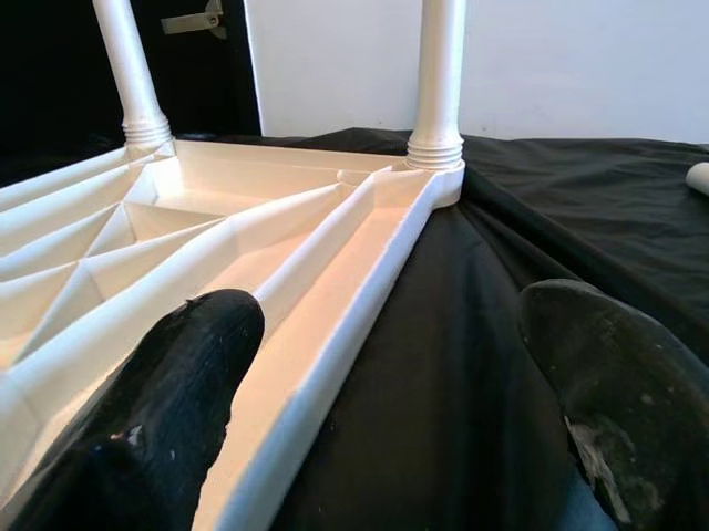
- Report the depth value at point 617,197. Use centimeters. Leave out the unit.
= 38.6
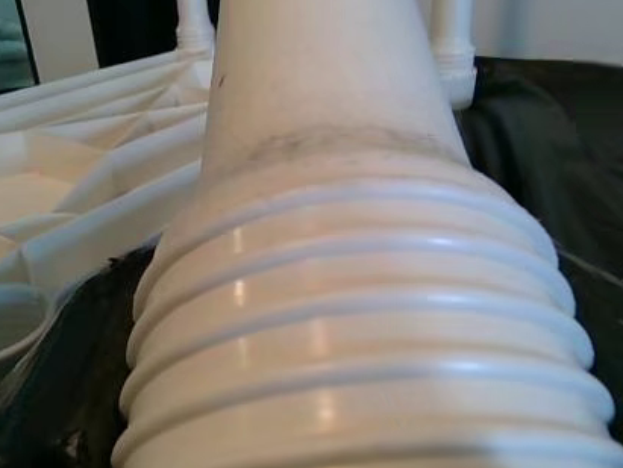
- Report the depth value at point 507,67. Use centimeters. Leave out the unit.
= 63.1
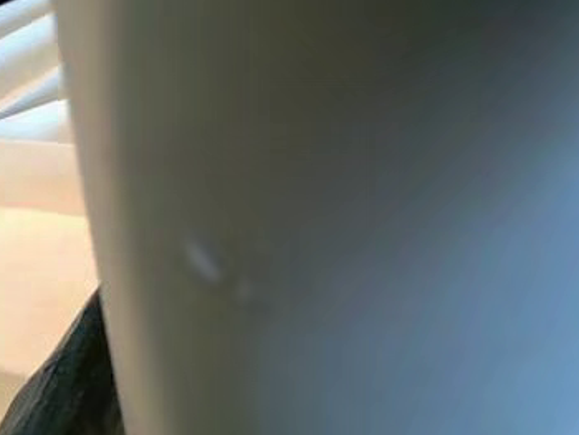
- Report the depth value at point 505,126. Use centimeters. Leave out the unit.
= 4.4
